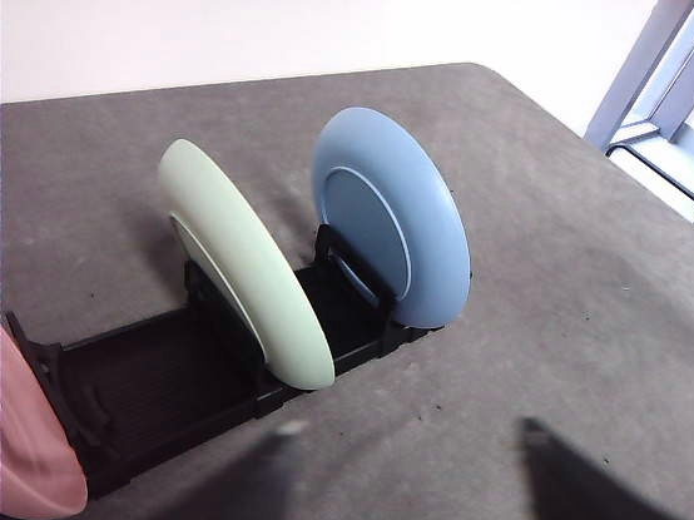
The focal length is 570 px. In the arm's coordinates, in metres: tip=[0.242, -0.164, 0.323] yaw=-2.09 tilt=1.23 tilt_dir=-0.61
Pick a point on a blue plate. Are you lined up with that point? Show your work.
Blue plate: pixel (391, 216)
Where the gripper would land if lowered vertically: below the image
Offset right in the image ≈ 0.016 m
Offset up in the image ≈ 0.276 m
Image right, in the arm's axes = (cos(yaw), sin(yaw)) = (cos(-2.09), sin(-2.09)) = (-0.496, -0.868)
Image up, in the arm's axes = (-sin(yaw), cos(yaw)) = (0.868, -0.496)
Move = offset right × image right + offset up × image up = 0.016 × (-0.496, -0.868) + 0.276 × (0.868, -0.496) = (0.232, -0.151) m
New position = tip + move = (0.242, -0.164) + (0.232, -0.151) = (0.474, -0.315) m
Distance to move = √(0.232² + (-0.151)²) = 0.277 m
Lined up (within 0.02 m)? 0.277 ≥ 0.02, so no
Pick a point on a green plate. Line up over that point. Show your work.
Green plate: pixel (246, 278)
Where the gripper would land if lowered vertically: below the image
Offset right in the image ≈ -0.066 m
Offset up in the image ≈ 0.180 m
Image right, in the arm's axes = (cos(yaw), sin(yaw)) = (cos(-2.09), sin(-2.09)) = (-0.496, -0.868)
Image up, in the arm's axes = (-sin(yaw), cos(yaw)) = (0.868, -0.496)
Move = offset right × image right + offset up × image up = -0.066 × (-0.496, -0.868) + 0.180 × (0.868, -0.496) = (0.189, -0.032) m
New position = tip + move = (0.242, -0.164) + (0.189, -0.032) = (0.431, -0.196) m
Distance to move = √(0.189² + (-0.032)²) = 0.192 m
Lined up before moving (within 0.02 m)? 0.192 ≥ 0.02, so no
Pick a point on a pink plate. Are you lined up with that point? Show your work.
Pink plate: pixel (35, 439)
Where the gripper would land if lowered vertically: below the image
Offset right in the image ≈ -0.168 m
Offset up in the image ≈ 0.124 m
Image right, in the arm's axes = (cos(yaw), sin(yaw)) = (cos(-2.09), sin(-2.09)) = (-0.496, -0.868)
Image up, in the arm's axes = (-sin(yaw), cos(yaw)) = (0.868, -0.496)
Move = offset right × image right + offset up × image up = -0.168 × (-0.496, -0.868) + 0.124 × (0.868, -0.496) = (0.191, 0.084) m
New position = tip + move = (0.242, -0.164) + (0.191, 0.084) = (0.433, -0.080) m
Distance to move = √(0.191² + 0.084²) = 0.209 m
Lined up (within 0.02 m)? 0.209 ≥ 0.02, so no
